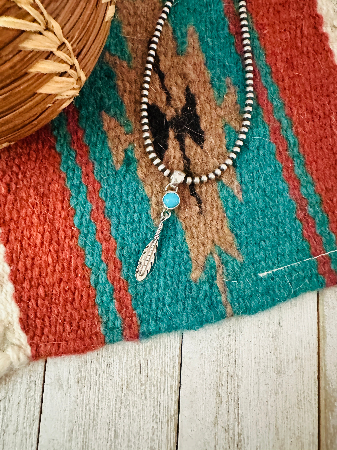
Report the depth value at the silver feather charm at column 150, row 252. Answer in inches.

9.5

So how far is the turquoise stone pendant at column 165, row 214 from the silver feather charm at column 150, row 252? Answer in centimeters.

1.9

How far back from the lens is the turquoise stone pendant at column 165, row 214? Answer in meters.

0.248

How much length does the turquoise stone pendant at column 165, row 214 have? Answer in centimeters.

5.2

